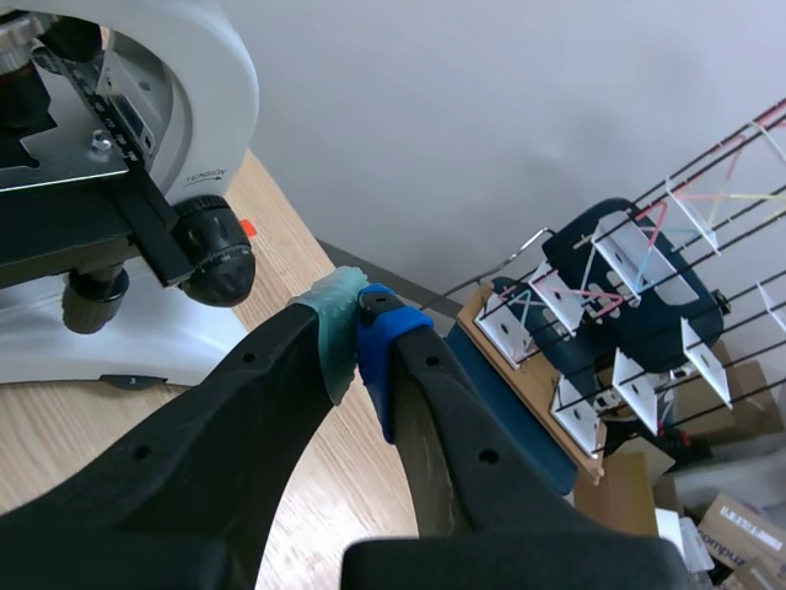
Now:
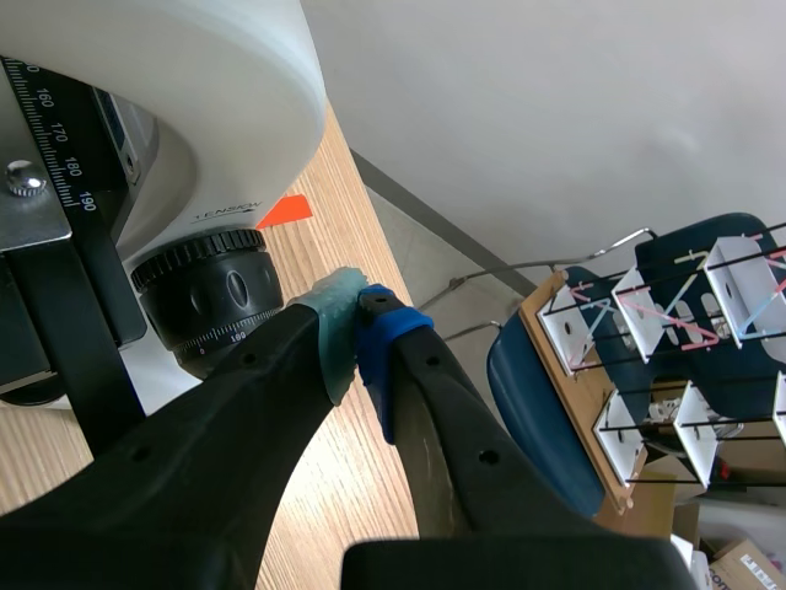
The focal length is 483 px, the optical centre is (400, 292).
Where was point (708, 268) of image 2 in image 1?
[595, 241]
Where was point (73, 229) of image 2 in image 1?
[129, 168]
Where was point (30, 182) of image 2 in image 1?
[104, 142]
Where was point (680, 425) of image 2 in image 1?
[618, 384]
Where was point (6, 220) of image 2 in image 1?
[95, 162]
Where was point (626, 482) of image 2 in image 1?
[593, 453]
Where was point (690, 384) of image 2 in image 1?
[618, 350]
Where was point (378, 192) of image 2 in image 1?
hidden
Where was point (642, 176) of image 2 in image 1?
[531, 188]
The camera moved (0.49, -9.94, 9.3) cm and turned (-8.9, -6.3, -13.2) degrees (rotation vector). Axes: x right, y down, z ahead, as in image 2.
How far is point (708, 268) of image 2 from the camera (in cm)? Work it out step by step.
Same point in image 1: (595, 241)
Lens distortion: small
Corrected for the turn = (595, 241) rotated by (8.9, 6.3, 13.2) degrees = (681, 216)
Parallax in y = 216 - 268 = -52 px
Pixels from centre = 216 - 292 = -76 px
Depth = (focal length * move down - pixels from centre * move ahead) / parallax = (483 * (-9.94) - (-76) * 9.3) / (-52) = (-4801.02 - (-706.8)) / (-52) = -4094.22 / (-52) = 78.7 cm
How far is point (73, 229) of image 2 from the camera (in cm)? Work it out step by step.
Same point in image 1: (129, 168)
Lens distortion: small
Corrected for the turn = (129, 168) rotated by (8.9, 6.3, 13.2) degrees = (224, 39)
Parallax in y = 39 - 229 = -190 px
Pixels from centre = 39 - 292 = -253 px
Depth = (focal length * move down - pixels from centre * move ahead) / parallax = (483 * (-9.94) - (-253) * 9.3) / (-190) = (-4801.02 - (-2352.9)) / (-190) = -2448.12 / (-190) = 12.9 cm
